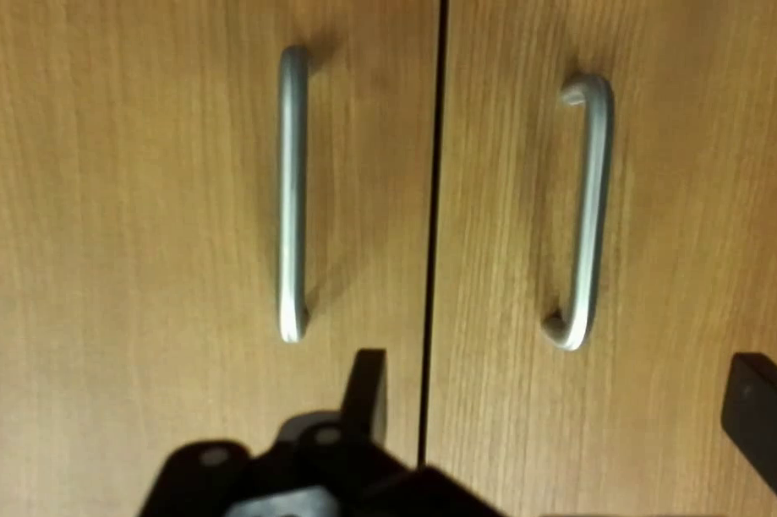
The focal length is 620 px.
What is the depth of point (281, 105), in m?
0.201
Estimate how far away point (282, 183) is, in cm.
20.4
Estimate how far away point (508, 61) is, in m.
0.238
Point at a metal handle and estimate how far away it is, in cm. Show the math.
Location: (293, 57)
Edge pixels: (292, 46), (292, 342)
Size in the image = 342 - 46 = 296 px
True size ≈ 9.9 cm
Depth = focal length · true size / size in the image = 620 · 9.9 / 296 = 20.7 cm
